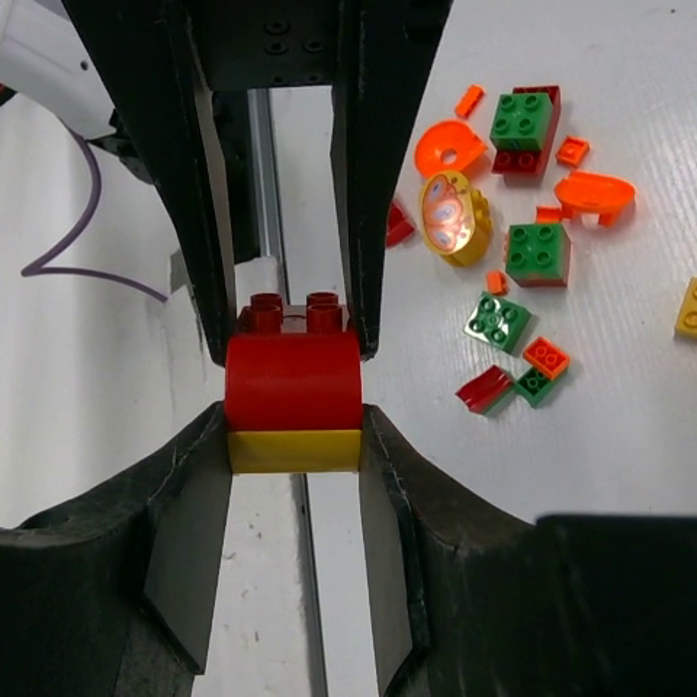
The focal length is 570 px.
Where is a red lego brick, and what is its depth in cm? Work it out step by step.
Location: (294, 356)
Endpoints: (227, 362), (359, 362)
Span in the image = 359 - 227 = 132 px
Actual span ≈ 3.1 cm
Depth = focal length * actual span / span in the image = 570 * 3.1 / 132 = 13.4 cm
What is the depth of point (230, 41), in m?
0.112
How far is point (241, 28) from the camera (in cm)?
10.8
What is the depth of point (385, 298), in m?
0.451
